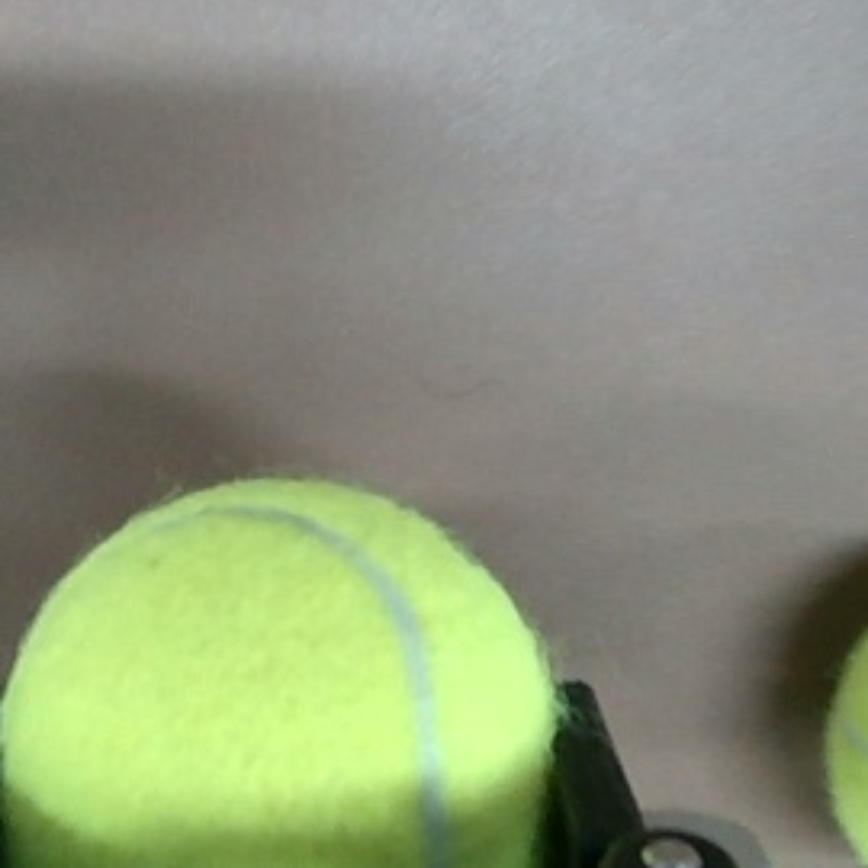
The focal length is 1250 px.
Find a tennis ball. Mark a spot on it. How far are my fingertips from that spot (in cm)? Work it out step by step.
Where the fingertips would meet: pixel (285, 744), depth ≈ 16.4 cm
Tennis ball: pixel (278, 718), depth ≈ 12.8 cm
Forward = object depth - fingertip depth = 12.8 - 16.4 = -3.6 cm
Right of the fingertips ≈ 0.2 cm
Down from the fingertips ≈ -1.6 cm
Total distance = √(forward² + right² + down²) = √((-3.6)² + 0.2² + (-1.6)²) = 3.9 cm
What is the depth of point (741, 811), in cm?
24.1
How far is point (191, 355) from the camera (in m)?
0.224
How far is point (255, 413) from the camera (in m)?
0.226
